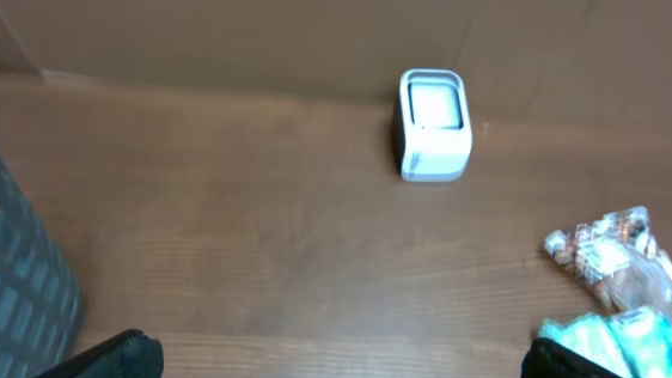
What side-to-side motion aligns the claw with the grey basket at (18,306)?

left by 21.8 centimeters

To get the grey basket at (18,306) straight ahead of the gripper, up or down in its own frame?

down

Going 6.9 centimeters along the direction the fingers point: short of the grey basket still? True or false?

true

